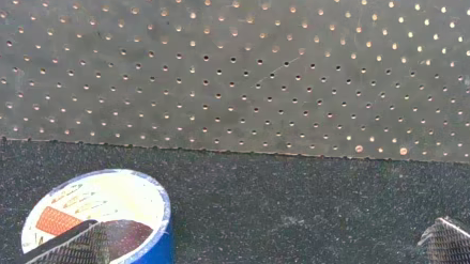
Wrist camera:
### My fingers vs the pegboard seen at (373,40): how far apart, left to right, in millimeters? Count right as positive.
89

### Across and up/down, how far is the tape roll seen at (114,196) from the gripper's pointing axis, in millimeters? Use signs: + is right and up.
-119, -101

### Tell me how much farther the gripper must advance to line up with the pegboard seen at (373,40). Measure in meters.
0.242

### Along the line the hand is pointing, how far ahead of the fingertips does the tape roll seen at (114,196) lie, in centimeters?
12.7

